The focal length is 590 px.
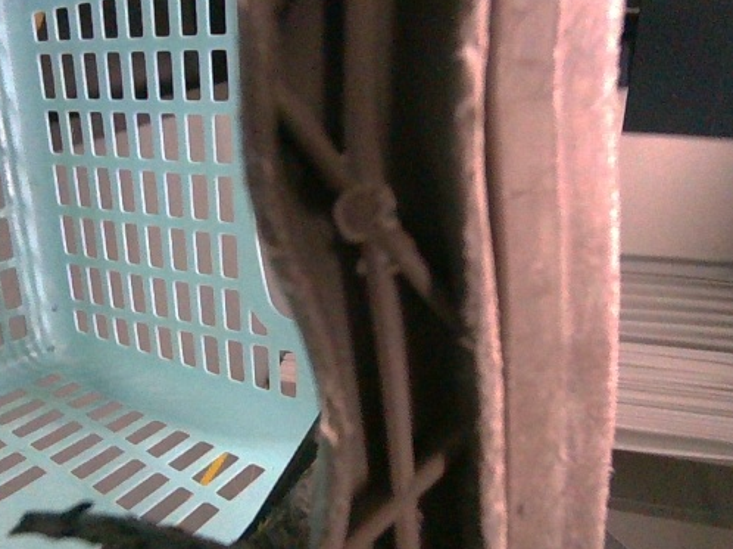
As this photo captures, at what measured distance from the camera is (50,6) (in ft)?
0.922

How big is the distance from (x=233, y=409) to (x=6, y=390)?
136mm

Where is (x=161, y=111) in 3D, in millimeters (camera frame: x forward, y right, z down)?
(279, -98, -78)

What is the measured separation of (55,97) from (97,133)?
0.095 feet

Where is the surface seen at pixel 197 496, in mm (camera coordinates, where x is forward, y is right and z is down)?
(254, -74, 98)

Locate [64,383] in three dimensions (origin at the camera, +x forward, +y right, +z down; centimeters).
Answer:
(33.0, -17.3, 6.2)

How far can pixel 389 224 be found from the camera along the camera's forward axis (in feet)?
0.253

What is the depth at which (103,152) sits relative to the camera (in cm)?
30.5

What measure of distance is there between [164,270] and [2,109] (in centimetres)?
11.9

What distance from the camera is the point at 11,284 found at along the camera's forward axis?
323 millimetres

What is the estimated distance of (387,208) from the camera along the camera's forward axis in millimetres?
77

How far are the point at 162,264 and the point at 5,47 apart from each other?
0.134 m

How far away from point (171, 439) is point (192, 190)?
12.4 centimetres

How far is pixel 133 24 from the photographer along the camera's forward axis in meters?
0.279

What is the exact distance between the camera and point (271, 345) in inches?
11.08

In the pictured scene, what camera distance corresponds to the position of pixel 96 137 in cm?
30.4

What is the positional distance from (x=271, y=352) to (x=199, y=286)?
5.5cm

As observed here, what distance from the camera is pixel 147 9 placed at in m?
0.268
